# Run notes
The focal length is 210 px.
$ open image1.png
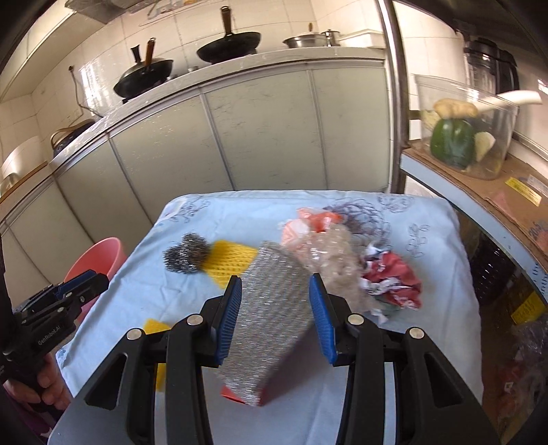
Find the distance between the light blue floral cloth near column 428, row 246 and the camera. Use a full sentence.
The light blue floral cloth near column 428, row 246 is at a depth of 20.5 centimeters.
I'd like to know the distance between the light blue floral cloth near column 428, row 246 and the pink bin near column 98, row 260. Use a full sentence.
The vector from the light blue floral cloth near column 428, row 246 to the pink bin near column 98, row 260 has a length of 67.5 centimeters.
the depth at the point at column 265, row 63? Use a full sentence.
From the viewpoint of this photo, the point at column 265, row 63 is 57.5 centimeters away.
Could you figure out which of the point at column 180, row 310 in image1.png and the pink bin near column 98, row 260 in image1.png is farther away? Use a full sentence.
Between the point at column 180, row 310 in image1.png and the pink bin near column 98, row 260 in image1.png, the greater distance from the camera belongs to the pink bin near column 98, row 260 in image1.png.
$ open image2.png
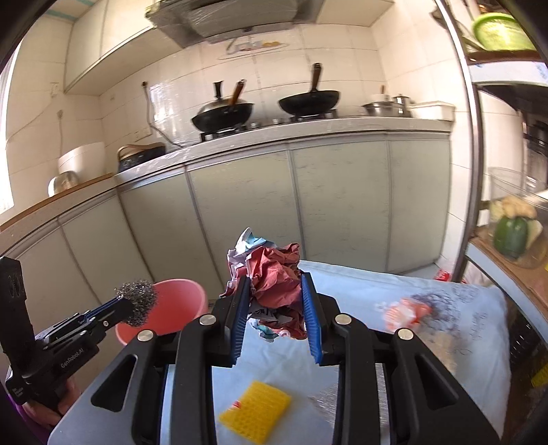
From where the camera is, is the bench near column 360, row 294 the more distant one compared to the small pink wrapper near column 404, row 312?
yes
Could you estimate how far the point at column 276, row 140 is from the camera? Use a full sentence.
The distance from the camera to the point at column 276, row 140 is 71.0 centimeters.
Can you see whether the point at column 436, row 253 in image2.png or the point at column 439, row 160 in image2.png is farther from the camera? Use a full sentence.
Out of the point at column 436, row 253 in image2.png and the point at column 439, row 160 in image2.png, the one further from the camera is the point at column 436, row 253 in image2.png.
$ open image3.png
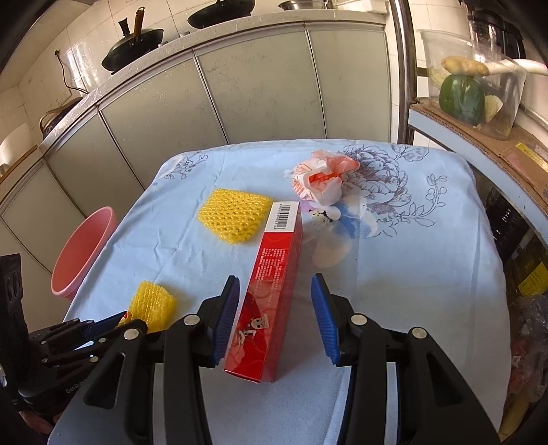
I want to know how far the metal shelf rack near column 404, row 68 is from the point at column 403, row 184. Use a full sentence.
The metal shelf rack near column 404, row 68 and the point at column 403, row 184 sit about 27.5 centimeters from each other.
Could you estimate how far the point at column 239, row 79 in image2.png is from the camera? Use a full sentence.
The point at column 239, row 79 in image2.png sits 108.8 centimeters from the camera.
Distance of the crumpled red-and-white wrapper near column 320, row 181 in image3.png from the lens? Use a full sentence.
The camera sees the crumpled red-and-white wrapper near column 320, row 181 in image3.png at a depth of 19.6 centimeters.
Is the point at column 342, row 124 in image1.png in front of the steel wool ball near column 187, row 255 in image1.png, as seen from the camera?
no
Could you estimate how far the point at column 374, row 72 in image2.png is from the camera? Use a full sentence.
Seen from the camera, the point at column 374, row 72 in image2.png lies at a depth of 103.4 centimeters.
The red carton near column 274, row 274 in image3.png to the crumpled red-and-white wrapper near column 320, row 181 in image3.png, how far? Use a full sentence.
The direct distance between the red carton near column 274, row 274 in image3.png and the crumpled red-and-white wrapper near column 320, row 181 in image3.png works out to 10.5 centimeters.
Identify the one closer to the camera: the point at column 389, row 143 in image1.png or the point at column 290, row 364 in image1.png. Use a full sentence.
Looking at the point at column 389, row 143 in image1.png and the point at column 290, row 364 in image1.png, the camera sits closer to the point at column 290, row 364 in image1.png.
